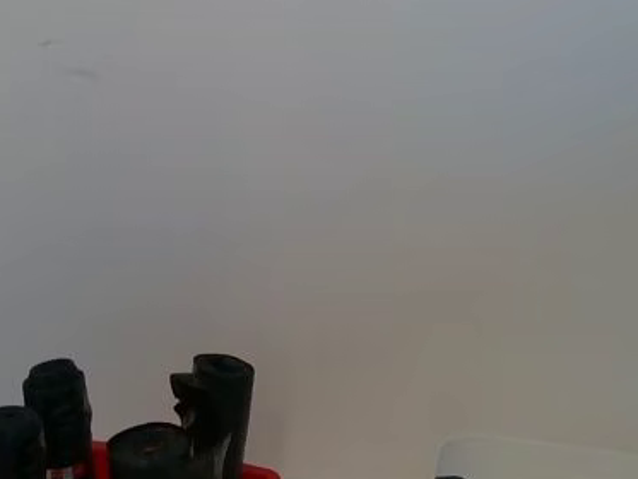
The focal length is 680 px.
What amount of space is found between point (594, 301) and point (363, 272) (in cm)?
17.4

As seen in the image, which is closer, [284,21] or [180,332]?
[284,21]

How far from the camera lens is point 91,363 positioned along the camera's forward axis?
0.626 metres

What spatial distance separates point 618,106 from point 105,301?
0.444 metres

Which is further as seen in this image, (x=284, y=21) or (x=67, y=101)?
(x=67, y=101)

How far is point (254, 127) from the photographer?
1.763 ft

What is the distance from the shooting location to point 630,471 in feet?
1.464

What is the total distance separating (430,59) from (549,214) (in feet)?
0.465

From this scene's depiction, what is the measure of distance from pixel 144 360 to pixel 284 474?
0.551 ft

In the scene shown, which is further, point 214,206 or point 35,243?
point 35,243

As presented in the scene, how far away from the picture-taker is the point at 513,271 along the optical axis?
1.697 feet

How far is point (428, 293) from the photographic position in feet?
1.760

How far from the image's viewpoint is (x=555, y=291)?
1.685 ft

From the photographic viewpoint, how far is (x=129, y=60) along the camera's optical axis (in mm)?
548

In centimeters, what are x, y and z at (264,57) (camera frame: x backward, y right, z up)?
(-52.3, -4.2, 13.8)

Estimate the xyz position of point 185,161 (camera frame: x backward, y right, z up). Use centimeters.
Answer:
(-55.7, -11.0, 6.4)

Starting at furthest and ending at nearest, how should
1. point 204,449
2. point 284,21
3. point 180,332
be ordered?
1. point 180,332
2. point 284,21
3. point 204,449

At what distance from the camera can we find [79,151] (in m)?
0.576

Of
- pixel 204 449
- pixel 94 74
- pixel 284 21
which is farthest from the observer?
pixel 94 74

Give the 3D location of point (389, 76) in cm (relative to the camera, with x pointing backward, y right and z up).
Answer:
(-50.5, 5.0, 11.8)

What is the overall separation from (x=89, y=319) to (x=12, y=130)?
0.181m

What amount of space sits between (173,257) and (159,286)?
3.1cm

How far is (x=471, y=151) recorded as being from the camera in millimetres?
504
